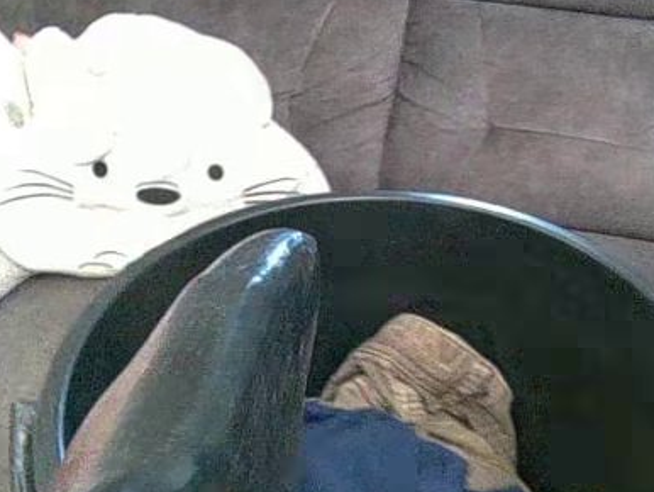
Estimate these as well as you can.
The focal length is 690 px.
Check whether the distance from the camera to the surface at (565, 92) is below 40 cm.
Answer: No.
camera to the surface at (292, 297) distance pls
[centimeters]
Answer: 8.4 cm.
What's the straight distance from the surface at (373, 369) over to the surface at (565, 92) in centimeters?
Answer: 62.3 cm.
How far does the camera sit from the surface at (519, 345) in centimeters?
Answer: 45.3 cm.
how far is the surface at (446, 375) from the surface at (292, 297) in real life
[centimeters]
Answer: 37.5 cm.
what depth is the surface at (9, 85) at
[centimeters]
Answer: 90.0 cm.
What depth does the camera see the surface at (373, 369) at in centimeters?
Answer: 44.8 cm.
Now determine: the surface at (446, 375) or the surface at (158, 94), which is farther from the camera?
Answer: The surface at (158, 94).
